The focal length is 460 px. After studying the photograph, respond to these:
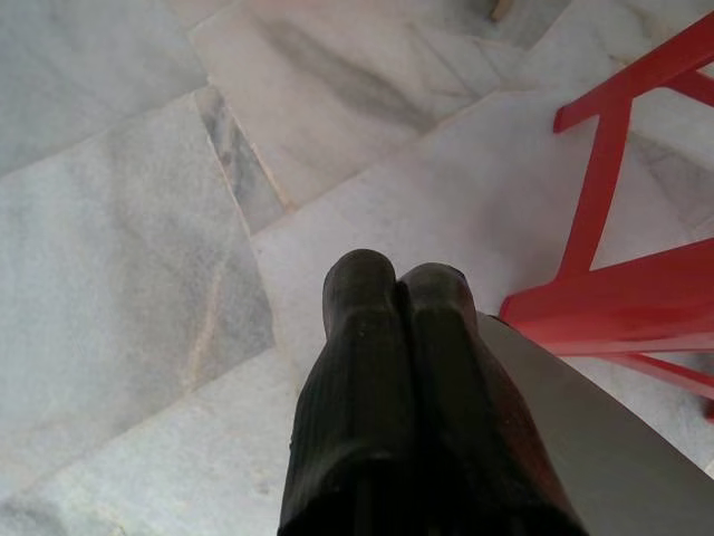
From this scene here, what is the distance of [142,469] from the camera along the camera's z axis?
1.609 ft

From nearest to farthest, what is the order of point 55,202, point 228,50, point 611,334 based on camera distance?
point 611,334 < point 55,202 < point 228,50

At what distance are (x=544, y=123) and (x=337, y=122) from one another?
273 mm

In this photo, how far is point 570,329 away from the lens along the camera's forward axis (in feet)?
1.392

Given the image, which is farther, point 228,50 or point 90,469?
point 228,50

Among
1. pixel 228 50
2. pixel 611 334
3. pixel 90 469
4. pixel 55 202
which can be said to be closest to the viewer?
pixel 611 334

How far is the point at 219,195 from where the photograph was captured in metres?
0.544

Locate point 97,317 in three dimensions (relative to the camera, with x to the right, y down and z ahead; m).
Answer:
(-0.286, 0.057, 0.513)

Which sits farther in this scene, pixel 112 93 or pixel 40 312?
pixel 112 93

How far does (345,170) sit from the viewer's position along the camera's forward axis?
561 mm

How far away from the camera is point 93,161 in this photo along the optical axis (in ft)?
1.773

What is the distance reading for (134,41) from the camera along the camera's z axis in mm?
565

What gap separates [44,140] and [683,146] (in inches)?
31.96

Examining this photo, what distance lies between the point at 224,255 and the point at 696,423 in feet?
1.982

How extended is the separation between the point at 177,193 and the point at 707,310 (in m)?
0.517

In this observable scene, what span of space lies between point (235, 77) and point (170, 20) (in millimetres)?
111

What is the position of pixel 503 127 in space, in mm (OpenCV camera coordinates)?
(196, -181, 587)

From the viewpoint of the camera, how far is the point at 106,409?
0.497 meters

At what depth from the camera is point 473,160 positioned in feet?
1.892

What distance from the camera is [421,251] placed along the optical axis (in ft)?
1.813

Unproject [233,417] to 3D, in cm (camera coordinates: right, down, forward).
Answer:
(-13.2, 16.6, 50.6)

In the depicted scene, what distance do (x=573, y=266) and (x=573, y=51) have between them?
348mm
